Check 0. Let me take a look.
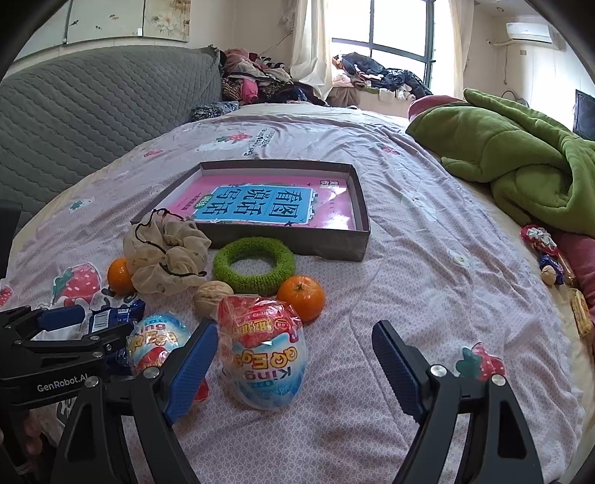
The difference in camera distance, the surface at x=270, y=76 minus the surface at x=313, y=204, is 137 centimeters.
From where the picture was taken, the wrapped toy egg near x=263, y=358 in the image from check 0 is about 11 centimeters away.
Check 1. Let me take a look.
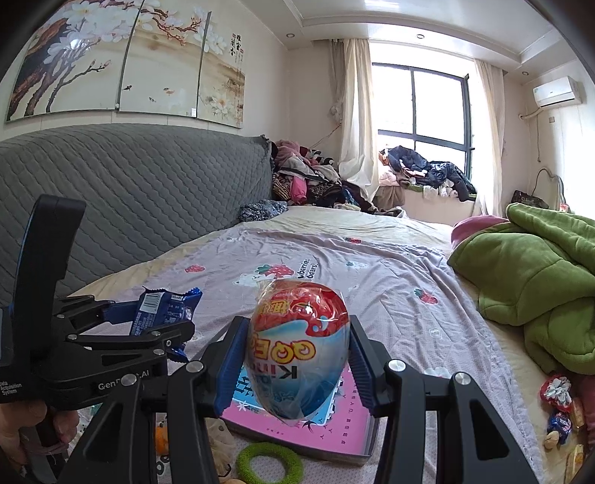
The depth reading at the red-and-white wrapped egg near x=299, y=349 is 8 centimeters.
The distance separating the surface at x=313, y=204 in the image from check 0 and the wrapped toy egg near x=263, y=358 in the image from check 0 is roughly 25 centimeters.
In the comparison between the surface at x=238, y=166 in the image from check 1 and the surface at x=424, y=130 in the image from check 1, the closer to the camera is the surface at x=238, y=166 in the image from check 1.
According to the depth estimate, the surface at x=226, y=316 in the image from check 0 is 13 centimeters from the camera.
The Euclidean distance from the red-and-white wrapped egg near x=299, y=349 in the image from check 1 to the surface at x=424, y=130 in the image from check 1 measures 370 centimeters.
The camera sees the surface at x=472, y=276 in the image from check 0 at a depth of 22 centimeters.
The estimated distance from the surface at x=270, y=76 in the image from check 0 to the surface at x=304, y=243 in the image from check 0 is 211 centimeters.
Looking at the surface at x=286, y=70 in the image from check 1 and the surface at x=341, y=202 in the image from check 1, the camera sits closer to the surface at x=341, y=202 in the image from check 1.
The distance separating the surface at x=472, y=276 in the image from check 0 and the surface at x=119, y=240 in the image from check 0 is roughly 48 centimeters.
